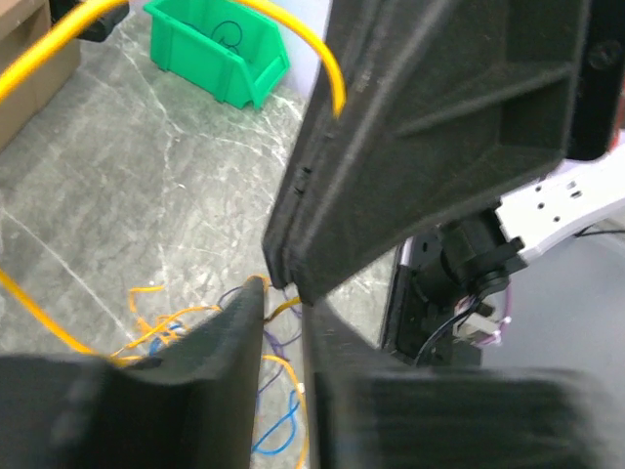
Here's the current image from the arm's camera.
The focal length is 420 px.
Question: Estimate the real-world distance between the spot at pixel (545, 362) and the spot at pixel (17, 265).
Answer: ~620mm

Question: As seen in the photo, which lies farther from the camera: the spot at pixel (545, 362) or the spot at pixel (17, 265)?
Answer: the spot at pixel (545, 362)

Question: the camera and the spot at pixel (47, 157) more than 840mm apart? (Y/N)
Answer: N

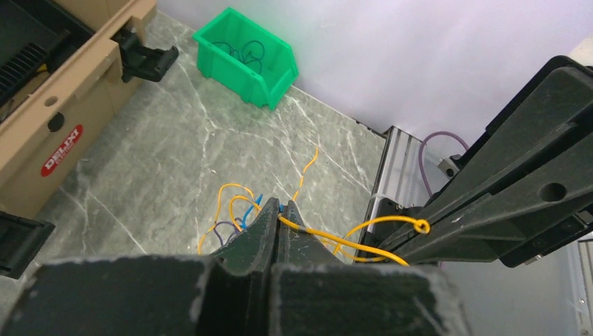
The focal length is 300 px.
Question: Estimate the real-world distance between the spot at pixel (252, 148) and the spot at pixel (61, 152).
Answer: ~277mm

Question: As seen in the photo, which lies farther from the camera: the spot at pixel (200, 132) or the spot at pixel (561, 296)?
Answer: the spot at pixel (561, 296)

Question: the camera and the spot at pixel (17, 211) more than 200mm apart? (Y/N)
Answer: Y

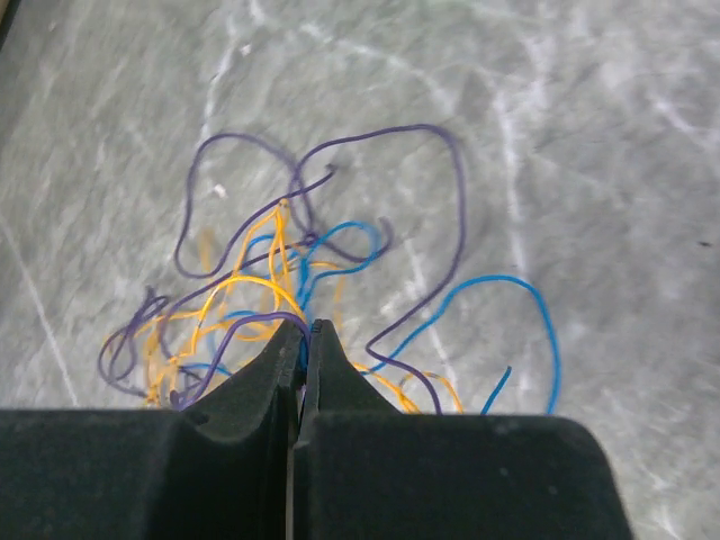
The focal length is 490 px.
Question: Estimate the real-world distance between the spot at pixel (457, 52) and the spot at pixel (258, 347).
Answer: ~169mm

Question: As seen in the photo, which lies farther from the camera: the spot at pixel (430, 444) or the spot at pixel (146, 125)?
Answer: the spot at pixel (146, 125)

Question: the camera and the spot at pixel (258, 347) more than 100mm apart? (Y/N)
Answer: Y

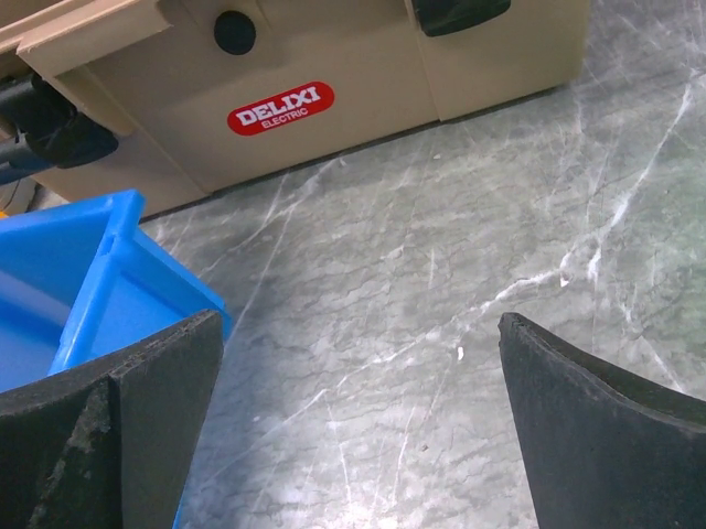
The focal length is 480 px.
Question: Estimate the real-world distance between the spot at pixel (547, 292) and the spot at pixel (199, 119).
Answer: ~256mm

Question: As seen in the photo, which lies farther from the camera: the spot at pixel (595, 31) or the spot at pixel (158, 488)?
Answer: the spot at pixel (595, 31)

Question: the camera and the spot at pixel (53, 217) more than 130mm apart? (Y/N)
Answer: Y

